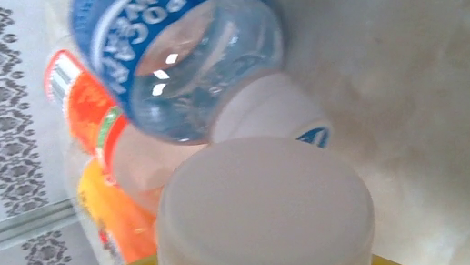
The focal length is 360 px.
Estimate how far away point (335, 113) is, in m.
0.127
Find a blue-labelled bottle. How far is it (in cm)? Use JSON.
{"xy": [174, 31], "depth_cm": 9.9}
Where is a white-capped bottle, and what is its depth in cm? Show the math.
Location: (265, 219)
Edges: (158, 243), (370, 243)
Span in the image = 370 - 158 = 212 px
Actual span ≈ 3.7 cm
Distance from the camera = focal length × actual span / span in the image = 360 × 3.7 / 212 = 6.3 cm
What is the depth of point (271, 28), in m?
0.114
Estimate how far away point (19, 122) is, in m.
0.538
